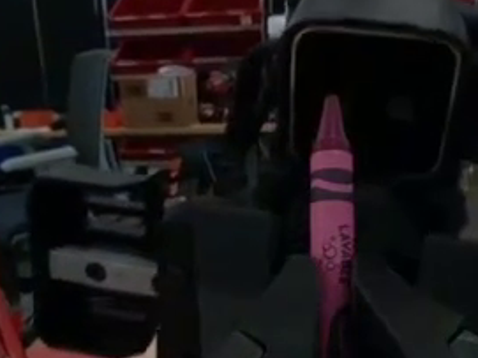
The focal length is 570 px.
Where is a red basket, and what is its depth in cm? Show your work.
Pixel: (223, 4)
Edges: (186, 5), (260, 5)
Apparent size = 260 - 186 = 74 px
Physical size ≈ 49.5 cm
Depth = focal length * physical size / apparent size = 570 * 49.5 / 74 = 381.3 cm
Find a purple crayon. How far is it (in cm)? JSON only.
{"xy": [332, 161], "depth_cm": 11.3}
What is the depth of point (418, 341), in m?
0.072
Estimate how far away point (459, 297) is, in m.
0.133
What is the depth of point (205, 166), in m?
2.813
